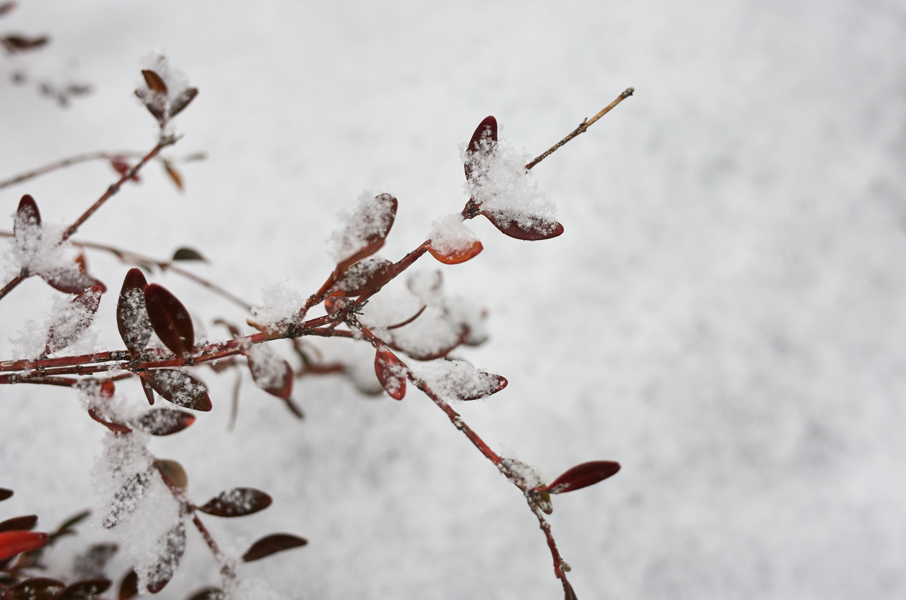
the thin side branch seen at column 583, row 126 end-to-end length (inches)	1.0
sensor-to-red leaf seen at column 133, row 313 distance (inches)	4.7
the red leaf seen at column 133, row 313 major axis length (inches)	0.7
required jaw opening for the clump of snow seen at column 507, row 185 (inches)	0.5
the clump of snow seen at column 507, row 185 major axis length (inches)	0.9
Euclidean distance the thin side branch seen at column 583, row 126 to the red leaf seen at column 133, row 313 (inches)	3.8
